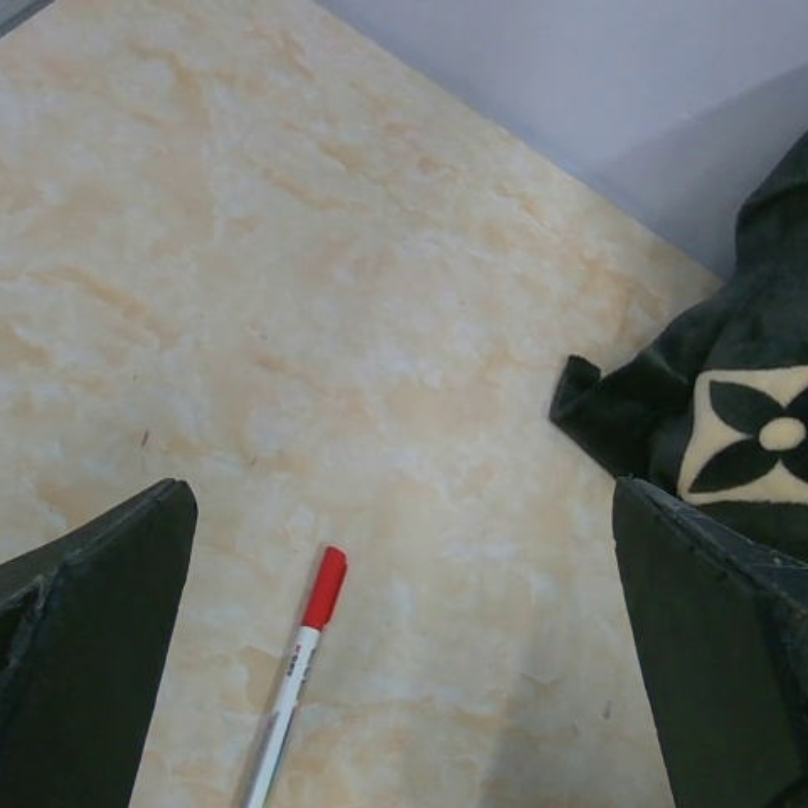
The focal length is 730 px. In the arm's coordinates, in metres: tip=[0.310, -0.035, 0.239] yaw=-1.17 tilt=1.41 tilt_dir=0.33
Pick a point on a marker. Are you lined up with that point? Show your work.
Marker: at (337, 564)
Spot straight below the gripper: (206, 674)
Error right in the picture ≈ 0.057 m
Error up in the picture ≈ 0.055 m
Picture right, in the arm's axes = (cos(yaw), sin(yaw)) = (cos(-1.17), sin(-1.17)) = (0.390, -0.921)
Picture up, in the arm's axes = (-sin(yaw), cos(yaw)) = (0.921, 0.390)
Move = error right × picture right + error up × picture up = 0.057 × (0.390, -0.921) + 0.055 × (0.921, 0.390) = (0.073, -0.031) m
New position = tip + move = (0.310, -0.035) + (0.073, -0.031) = (0.383, -0.066) m
Length of the move = √(0.073² + (-0.031)²) = 0.079 m
Lined up (within 0.02 m)? 0.079 ≥ 0.02, so no
